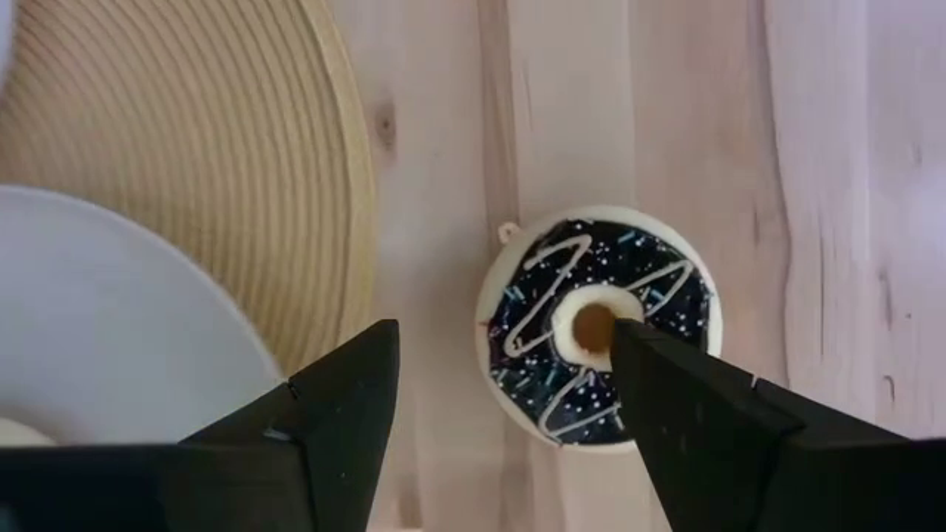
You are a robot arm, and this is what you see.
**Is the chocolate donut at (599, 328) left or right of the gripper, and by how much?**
3 cm to the right

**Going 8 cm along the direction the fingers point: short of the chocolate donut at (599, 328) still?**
no

